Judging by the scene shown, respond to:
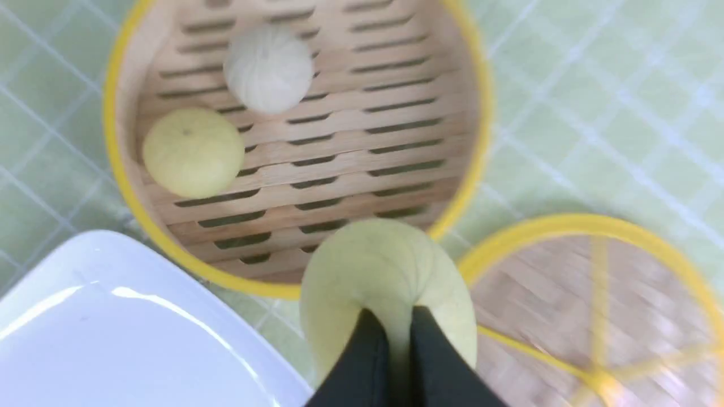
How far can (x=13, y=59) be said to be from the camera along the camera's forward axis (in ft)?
1.135

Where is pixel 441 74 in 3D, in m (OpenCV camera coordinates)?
(0.043, -0.087, 0.322)

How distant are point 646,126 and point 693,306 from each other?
0.432ft

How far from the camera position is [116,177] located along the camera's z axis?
284mm

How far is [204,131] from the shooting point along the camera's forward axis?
0.297 metres

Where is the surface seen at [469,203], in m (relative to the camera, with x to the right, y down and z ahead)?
(0.068, -0.007, 0.362)

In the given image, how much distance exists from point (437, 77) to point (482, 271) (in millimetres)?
130

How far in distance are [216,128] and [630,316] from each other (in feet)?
0.921

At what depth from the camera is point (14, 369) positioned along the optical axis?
321 millimetres

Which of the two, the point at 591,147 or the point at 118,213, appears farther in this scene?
the point at 591,147

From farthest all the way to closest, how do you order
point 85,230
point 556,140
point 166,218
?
1. point 556,140
2. point 85,230
3. point 166,218

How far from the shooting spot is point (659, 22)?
38.5 centimetres

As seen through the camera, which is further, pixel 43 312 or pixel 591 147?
pixel 591 147

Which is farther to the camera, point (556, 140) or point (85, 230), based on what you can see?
point (556, 140)

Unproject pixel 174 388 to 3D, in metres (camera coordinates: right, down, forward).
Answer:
(-0.127, 0.112, 0.329)

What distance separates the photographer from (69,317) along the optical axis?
327 millimetres

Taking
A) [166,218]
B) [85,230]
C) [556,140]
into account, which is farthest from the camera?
[556,140]

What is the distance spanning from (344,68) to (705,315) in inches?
11.18

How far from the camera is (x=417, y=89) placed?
326mm

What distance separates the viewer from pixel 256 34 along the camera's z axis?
0.307 m

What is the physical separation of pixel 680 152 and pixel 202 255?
0.342m

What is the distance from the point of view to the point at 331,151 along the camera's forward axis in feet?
1.057

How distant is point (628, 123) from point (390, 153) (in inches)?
7.31
